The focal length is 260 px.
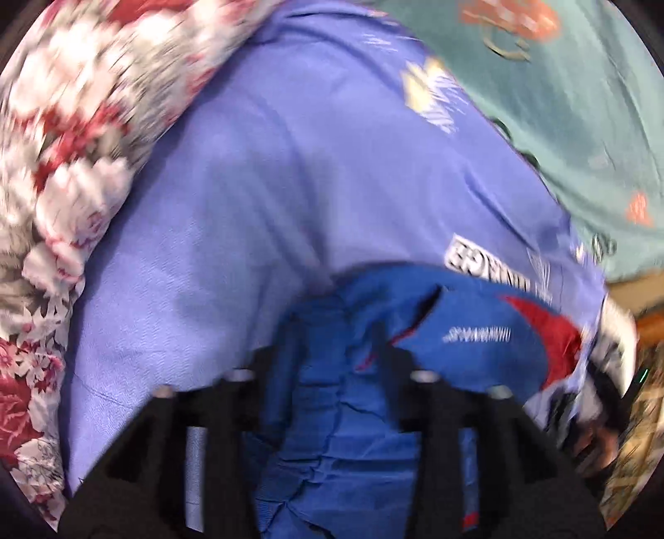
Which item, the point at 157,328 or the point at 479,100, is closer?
the point at 157,328

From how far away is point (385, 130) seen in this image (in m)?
0.227

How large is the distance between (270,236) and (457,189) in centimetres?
21.0

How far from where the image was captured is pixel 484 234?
0.873ft

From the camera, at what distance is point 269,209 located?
19.1cm

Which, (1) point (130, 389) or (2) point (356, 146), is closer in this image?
(1) point (130, 389)

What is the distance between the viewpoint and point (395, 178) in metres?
0.227

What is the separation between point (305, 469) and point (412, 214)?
0.767ft

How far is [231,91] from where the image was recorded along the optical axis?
0.189 m

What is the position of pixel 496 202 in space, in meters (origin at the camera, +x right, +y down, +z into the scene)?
(0.221, -0.085, 0.284)

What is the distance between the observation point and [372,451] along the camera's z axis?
16.3 cm

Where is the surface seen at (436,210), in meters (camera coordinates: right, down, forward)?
(0.106, -0.056, 0.240)

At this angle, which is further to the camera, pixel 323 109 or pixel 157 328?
pixel 323 109

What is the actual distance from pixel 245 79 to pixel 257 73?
1.4 centimetres

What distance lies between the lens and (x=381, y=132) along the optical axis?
0.741 feet

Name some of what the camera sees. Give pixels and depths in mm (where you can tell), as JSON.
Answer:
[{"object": "lavender-blue sheet", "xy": [269, 207], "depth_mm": 191}, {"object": "floral quilt", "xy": [63, 165]}, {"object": "teal patterned cover", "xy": [581, 123]}]

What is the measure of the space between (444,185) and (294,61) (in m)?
0.210

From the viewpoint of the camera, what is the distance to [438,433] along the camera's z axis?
0.052 metres
